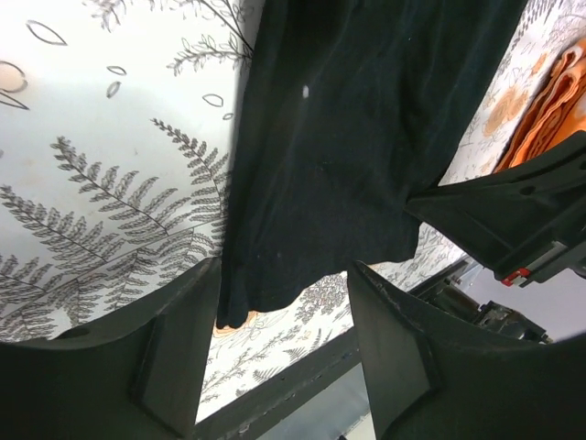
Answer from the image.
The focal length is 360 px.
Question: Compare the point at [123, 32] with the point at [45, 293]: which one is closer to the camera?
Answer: The nearer one is the point at [123, 32].

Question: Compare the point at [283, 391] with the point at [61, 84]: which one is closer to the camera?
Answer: The nearer one is the point at [61, 84].

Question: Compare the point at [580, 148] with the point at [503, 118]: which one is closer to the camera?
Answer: The nearer one is the point at [580, 148].

